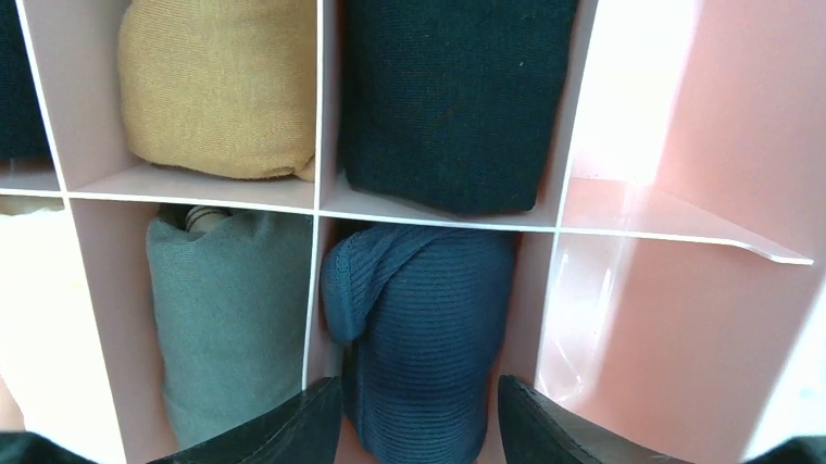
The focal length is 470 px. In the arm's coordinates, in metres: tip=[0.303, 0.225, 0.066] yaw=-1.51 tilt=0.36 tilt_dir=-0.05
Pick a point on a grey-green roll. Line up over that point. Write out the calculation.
Grey-green roll: at (229, 271)
Where the gripper would land: (415, 383)
Offset right in the image ≈ -0.049 m
Offset up in the image ≈ 0.040 m
Image right, in the arm's axes = (cos(yaw), sin(yaw)) = (cos(-1.51), sin(-1.51)) = (0.061, -0.998)
Image up, in the arm's axes = (-sin(yaw), cos(yaw)) = (0.998, 0.061)
Move = offset right × image right + offset up × image up = -0.049 × (0.061, -0.998) + 0.040 × (0.998, 0.061) = (0.037, 0.051) m
Goal = tip + move = (0.303, 0.225) + (0.037, 0.051) = (0.340, 0.276) m
Distance to move = √(0.037² + 0.051²) = 0.063 m
Already lined up (within 0.02 m)? 0.063 ≥ 0.02, so no
